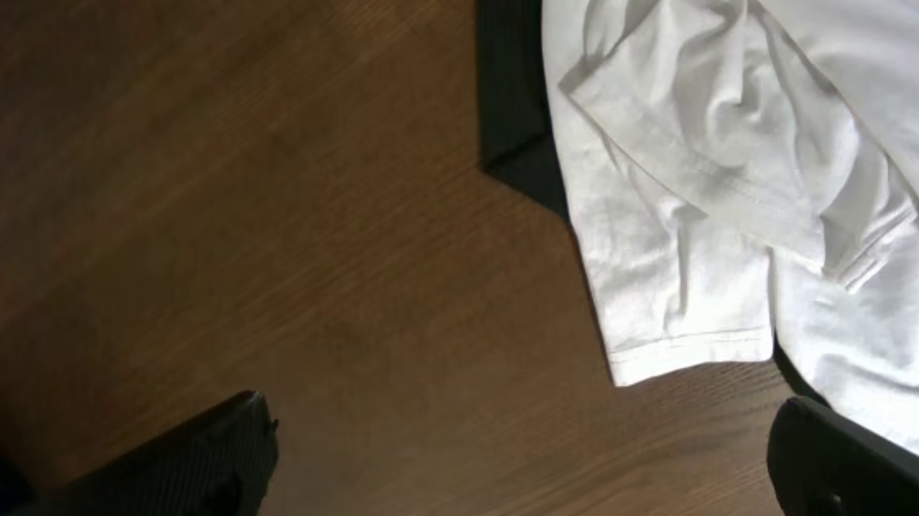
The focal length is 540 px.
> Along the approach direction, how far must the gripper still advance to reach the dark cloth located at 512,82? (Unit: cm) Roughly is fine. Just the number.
21
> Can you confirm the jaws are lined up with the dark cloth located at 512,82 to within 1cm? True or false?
false
